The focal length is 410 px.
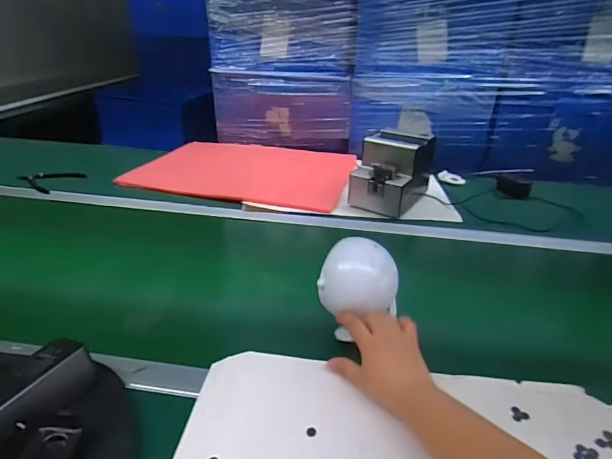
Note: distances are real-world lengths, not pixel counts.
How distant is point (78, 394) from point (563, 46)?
4.345 ft

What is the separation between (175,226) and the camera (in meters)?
1.125

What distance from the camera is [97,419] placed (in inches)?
16.15

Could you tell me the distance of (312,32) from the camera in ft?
3.736

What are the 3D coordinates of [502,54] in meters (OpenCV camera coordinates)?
(0.535, -0.477, 1.122)

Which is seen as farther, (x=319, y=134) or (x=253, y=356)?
(x=319, y=134)

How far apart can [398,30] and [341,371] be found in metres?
0.977

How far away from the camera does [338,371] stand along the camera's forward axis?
1.600ft

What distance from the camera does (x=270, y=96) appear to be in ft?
4.049

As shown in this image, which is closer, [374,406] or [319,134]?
[374,406]

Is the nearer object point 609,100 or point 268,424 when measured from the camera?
point 268,424

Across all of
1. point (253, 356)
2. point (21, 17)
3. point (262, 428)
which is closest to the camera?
point (262, 428)

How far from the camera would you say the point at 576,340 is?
1.294 m

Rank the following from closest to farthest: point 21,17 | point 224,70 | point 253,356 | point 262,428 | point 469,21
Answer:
point 262,428 < point 253,356 < point 469,21 < point 224,70 < point 21,17

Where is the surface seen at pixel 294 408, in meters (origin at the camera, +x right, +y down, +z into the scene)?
(-0.013, 0.199, 0.457)

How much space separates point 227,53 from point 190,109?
1.374m

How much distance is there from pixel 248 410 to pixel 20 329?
2.965 feet

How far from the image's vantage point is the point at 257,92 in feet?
4.036

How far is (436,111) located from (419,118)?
5.4 cm

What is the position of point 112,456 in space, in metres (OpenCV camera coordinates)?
(-0.183, 0.215, 0.388)

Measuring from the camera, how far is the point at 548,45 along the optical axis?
110.1cm

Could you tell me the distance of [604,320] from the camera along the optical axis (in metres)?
1.190

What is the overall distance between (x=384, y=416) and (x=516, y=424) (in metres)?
0.156
